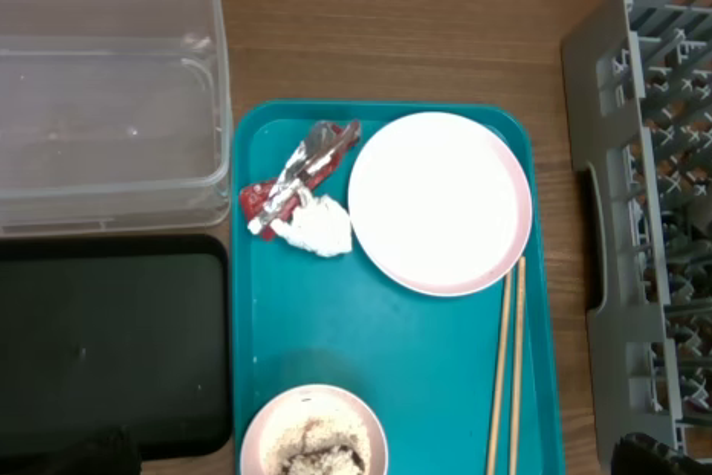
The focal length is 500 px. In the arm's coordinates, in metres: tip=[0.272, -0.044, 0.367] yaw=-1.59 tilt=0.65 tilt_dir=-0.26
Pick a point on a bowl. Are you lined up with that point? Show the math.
Bowl: at (309, 402)
Spot straight below the gripper: (305, 384)
Error right in the picture: about 0.004 m
Error up in the picture: about -0.016 m
Picture right, in the arm's axes = (cos(yaw), sin(yaw)) = (cos(-1.59), sin(-1.59)) = (-0.019, -1.000)
Picture up, in the arm's axes = (-sin(yaw), cos(yaw)) = (1.000, -0.019)
Move = error right * picture right + error up * picture up = 0.004 * (-0.019, -1.000) + (-0.016) * (1.000, -0.019) = (-0.016, -0.004) m
Goal = tip + move = (0.272, -0.044) + (-0.016, -0.004) = (0.256, -0.048) m
Length of the move = sqrt((-0.016)^2 + (-0.004)^2) = 0.016 m
Lined up (within 0.02 m)? 0.016 < 0.02, so yes
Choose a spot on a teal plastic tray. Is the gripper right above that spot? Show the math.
Teal plastic tray: at (333, 327)
Spot straight below the gripper: (305, 384)
Error right in the picture: about 0.026 m
Error up in the picture: about 0.052 m
Picture right, in the arm's axes = (cos(yaw), sin(yaw)) = (cos(-1.59), sin(-1.59)) = (-0.019, -1.000)
Picture up, in the arm's axes = (-sin(yaw), cos(yaw)) = (1.000, -0.019)
Move = error right * picture right + error up * picture up = 0.026 * (-0.019, -1.000) + 0.052 * (1.000, -0.019) = (0.052, -0.027) m
Goal = tip + move = (0.272, -0.044) + (0.052, -0.027) = (0.324, -0.071) m
Length of the move = sqrt(0.052^2 + (-0.027)^2) = 0.059 m
Lined up (within 0.02 m)? 0.059 >= 0.02, so no
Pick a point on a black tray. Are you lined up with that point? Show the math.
Black tray: at (58, 336)
Spot straight below the gripper: (305, 384)
Error right in the picture: about -0.215 m
Error up in the picture: about 0.039 m
Picture right, in the arm's axes = (cos(yaw), sin(yaw)) = (cos(-1.59), sin(-1.59)) = (-0.019, -1.000)
Picture up, in the arm's axes = (-sin(yaw), cos(yaw)) = (1.000, -0.019)
Move = error right * picture right + error up * picture up = -0.215 * (-0.019, -1.000) + 0.039 * (1.000, -0.019) = (0.043, 0.214) m
Goal = tip + move = (0.272, -0.044) + (0.043, 0.214) = (0.315, 0.170) m
Length of the move = sqrt(0.043^2 + 0.214^2) = 0.218 m
Lined up (within 0.02 m)? 0.218 >= 0.02, so no
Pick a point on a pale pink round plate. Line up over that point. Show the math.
Pale pink round plate: at (439, 184)
Spot straight below the gripper: (305, 384)
Error right in the picture: about 0.128 m
Error up in the picture: about 0.197 m
Picture right, in the arm's axes = (cos(yaw), sin(yaw)) = (cos(-1.59), sin(-1.59)) = (-0.019, -1.000)
Picture up, in the arm's axes = (-sin(yaw), cos(yaw)) = (1.000, -0.019)
Move = error right * picture right + error up * picture up = 0.128 * (-0.019, -1.000) + 0.197 * (1.000, -0.019) = (0.195, -0.132) m
Goal = tip + move = (0.272, -0.044) + (0.195, -0.132) = (0.467, -0.176) m
Length of the move = sqrt(0.195^2 + (-0.132)^2) = 0.235 m
Lined up before moving (within 0.02 m)? 0.235 >= 0.02, so no
